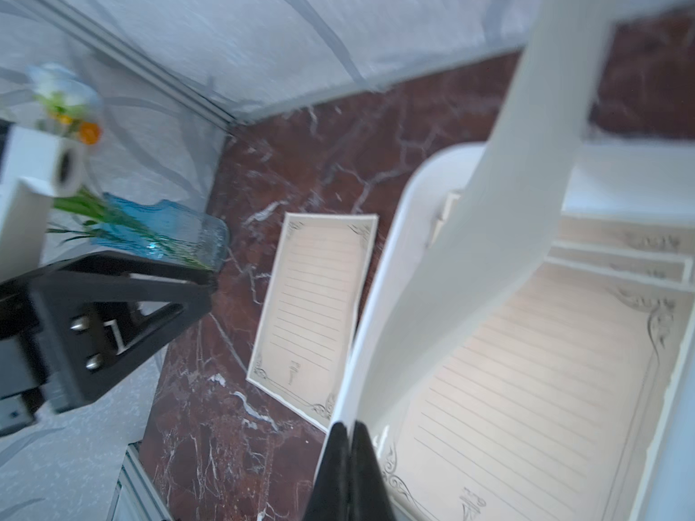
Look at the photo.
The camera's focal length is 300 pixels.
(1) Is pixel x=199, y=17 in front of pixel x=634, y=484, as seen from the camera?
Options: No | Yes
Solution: No
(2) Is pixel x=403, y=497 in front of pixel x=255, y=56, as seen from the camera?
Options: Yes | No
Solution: Yes
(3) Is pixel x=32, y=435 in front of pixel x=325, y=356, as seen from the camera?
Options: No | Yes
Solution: No
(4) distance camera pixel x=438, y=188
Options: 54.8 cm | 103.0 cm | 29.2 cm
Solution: 29.2 cm
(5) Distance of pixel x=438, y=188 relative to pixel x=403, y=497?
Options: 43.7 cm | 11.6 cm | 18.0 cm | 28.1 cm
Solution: 28.1 cm
